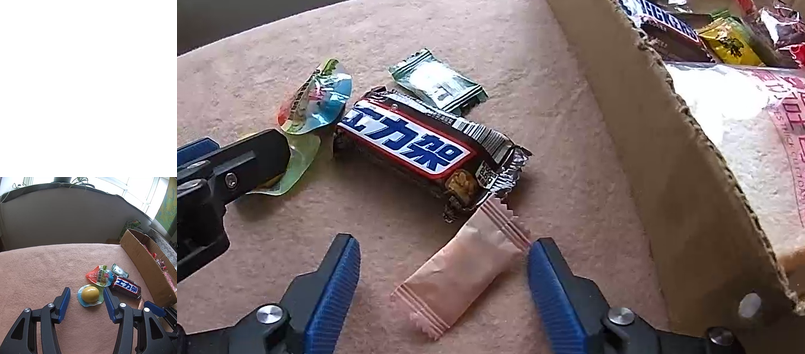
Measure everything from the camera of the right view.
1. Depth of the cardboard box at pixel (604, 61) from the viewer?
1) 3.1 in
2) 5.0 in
2
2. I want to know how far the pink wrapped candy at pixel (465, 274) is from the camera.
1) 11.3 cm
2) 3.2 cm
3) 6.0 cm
1
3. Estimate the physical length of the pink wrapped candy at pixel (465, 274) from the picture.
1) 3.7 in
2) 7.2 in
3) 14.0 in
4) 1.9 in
4
